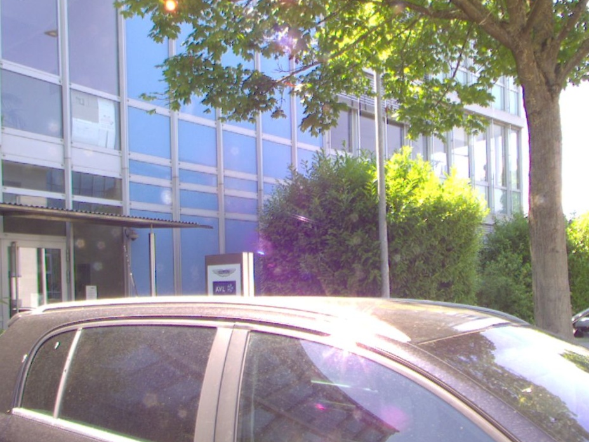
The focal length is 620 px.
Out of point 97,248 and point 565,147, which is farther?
point 97,248

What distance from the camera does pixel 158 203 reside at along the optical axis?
485 inches

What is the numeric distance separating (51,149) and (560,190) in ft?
27.1

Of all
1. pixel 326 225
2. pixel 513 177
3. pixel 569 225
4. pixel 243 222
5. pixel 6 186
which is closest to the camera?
pixel 569 225

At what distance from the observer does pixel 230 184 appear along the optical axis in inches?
544

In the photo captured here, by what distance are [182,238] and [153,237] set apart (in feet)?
2.28

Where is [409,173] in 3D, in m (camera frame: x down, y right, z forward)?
(-0.85, 2.17, 11.88)

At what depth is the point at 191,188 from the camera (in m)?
13.0

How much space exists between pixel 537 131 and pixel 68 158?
8.04 meters

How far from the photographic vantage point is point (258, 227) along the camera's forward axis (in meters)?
14.3

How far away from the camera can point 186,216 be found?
42.2ft

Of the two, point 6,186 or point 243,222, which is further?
point 243,222

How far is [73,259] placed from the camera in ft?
34.8

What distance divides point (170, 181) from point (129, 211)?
1237mm

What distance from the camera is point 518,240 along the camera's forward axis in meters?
17.9

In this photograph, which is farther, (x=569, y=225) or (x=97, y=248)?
(x=97, y=248)

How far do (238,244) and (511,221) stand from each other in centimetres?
977

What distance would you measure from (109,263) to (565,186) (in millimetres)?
8885

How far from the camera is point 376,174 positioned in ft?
36.2

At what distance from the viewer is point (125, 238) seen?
11.6 metres

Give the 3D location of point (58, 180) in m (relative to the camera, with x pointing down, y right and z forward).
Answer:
(-0.70, -4.37, 11.78)

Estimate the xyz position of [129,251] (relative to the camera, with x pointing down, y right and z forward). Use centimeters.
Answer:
(54, -304, 1158)

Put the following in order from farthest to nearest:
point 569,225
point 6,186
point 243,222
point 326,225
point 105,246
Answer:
point 243,222 > point 105,246 > point 326,225 > point 6,186 > point 569,225
